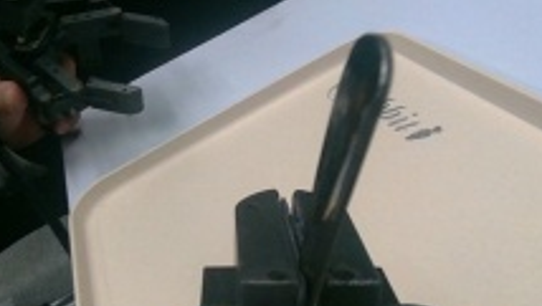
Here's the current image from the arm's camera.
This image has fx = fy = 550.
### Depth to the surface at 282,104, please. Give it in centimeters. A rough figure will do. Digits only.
41

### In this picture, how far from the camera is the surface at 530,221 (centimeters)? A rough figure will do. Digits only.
25

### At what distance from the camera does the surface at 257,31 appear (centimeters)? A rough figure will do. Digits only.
54

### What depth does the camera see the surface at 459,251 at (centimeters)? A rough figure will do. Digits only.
25

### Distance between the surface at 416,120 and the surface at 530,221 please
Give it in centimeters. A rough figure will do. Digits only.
10

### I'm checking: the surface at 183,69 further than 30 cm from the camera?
Yep.

